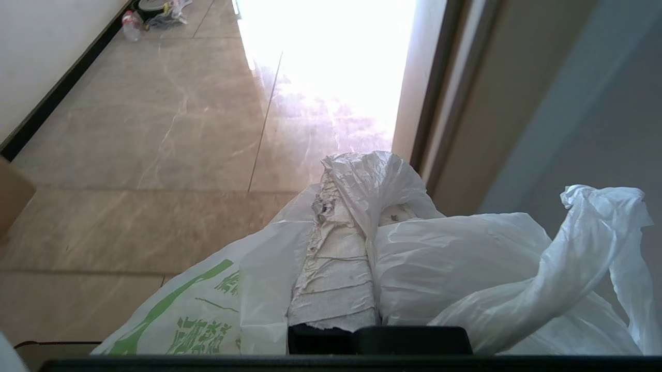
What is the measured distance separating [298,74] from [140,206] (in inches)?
27.92

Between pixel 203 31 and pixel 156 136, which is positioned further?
pixel 203 31

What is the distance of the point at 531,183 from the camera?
1.499 ft

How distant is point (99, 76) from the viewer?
127.6cm

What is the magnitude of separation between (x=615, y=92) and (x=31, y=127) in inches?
57.97

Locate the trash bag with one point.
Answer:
(455, 268)

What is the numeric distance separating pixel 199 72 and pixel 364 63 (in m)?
0.634

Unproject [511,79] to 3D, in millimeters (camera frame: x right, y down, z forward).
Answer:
(172, -102, 317)

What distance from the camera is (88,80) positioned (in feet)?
4.129

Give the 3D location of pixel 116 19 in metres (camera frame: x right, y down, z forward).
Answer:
(-0.970, -0.752, 1.482)

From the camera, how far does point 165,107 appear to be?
45.36 inches

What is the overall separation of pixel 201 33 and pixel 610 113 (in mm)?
1526

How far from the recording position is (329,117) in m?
1.099

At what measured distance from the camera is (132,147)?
1035 mm

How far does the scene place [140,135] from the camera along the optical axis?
3.512 ft

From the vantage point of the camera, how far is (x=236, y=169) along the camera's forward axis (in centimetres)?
97.2

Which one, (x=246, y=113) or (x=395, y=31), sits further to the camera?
(x=395, y=31)

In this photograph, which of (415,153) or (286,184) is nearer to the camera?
(415,153)
